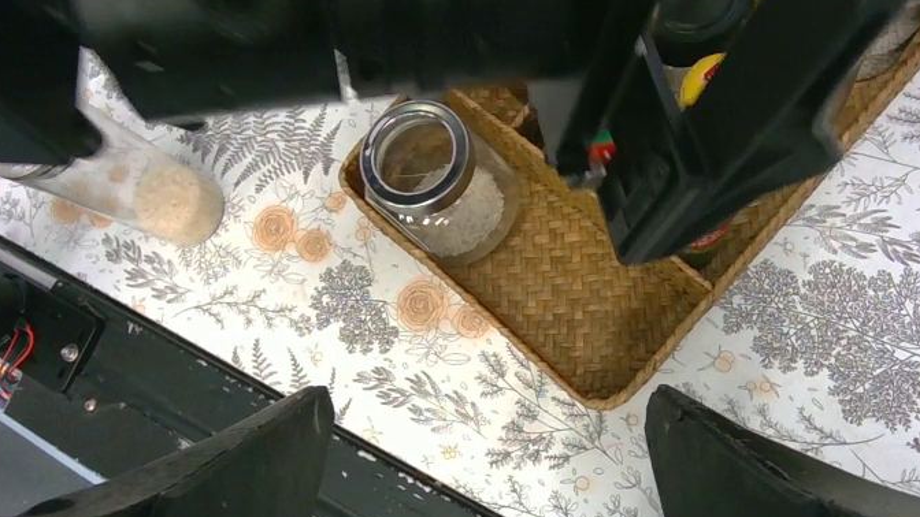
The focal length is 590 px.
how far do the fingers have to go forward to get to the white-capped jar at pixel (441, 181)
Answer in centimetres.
20.1 centimetres or so.
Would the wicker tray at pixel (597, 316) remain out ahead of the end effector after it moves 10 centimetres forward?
yes
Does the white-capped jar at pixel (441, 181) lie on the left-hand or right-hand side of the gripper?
Left.
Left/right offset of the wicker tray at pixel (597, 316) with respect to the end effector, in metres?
0.077 metres to the right, approximately.
